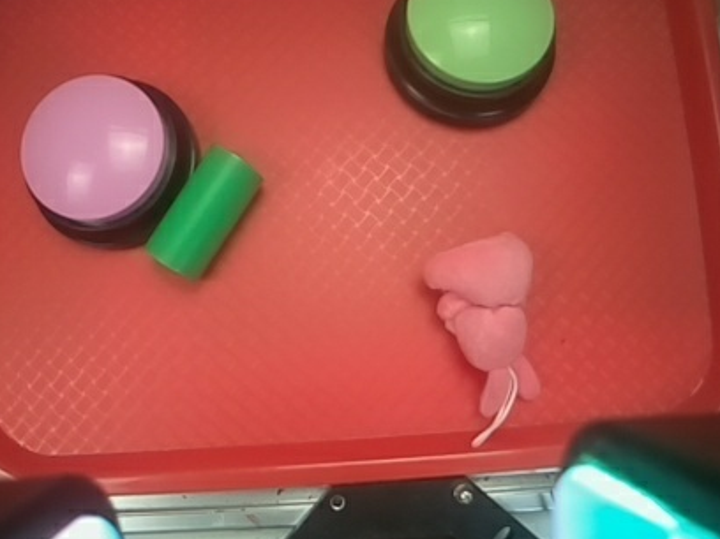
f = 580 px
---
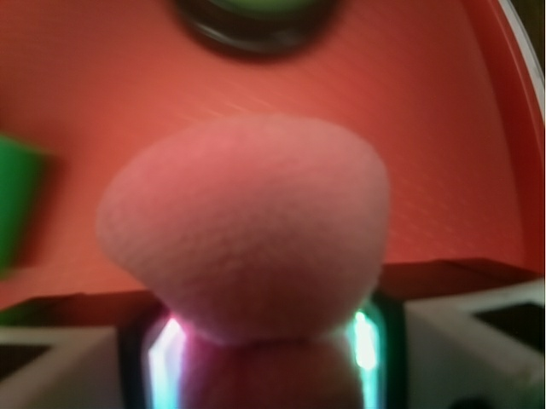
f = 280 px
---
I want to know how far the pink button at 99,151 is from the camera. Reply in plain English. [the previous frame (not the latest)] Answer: The estimated depth of the pink button at 99,151 from the camera is 26.5 cm.
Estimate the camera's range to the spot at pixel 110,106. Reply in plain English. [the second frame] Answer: From the lens, the spot at pixel 110,106 is about 12.3 cm away.
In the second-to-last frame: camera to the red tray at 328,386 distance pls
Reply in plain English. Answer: From where the picture was taken, the red tray at 328,386 is about 28.7 cm away.
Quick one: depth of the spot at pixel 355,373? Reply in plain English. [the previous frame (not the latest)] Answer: By my estimate, the spot at pixel 355,373 is 28.8 cm from the camera.
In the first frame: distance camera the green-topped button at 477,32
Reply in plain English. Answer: The green-topped button at 477,32 lies at roughly 28.2 cm from the camera.
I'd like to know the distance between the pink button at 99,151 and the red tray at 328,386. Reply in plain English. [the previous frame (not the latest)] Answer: The estimated distance from the red tray at 328,386 to the pink button at 99,151 is 15.5 cm.
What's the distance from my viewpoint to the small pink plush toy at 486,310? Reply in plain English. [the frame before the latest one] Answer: The small pink plush toy at 486,310 appears at a camera distance of 26.6 cm.
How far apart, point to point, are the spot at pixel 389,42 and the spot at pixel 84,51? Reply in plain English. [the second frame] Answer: The straight-line distance between the spot at pixel 389,42 and the spot at pixel 84,51 is 14.4 cm.
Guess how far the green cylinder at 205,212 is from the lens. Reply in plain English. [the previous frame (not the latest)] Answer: The picture puts the green cylinder at 205,212 at a depth of 27.0 cm.
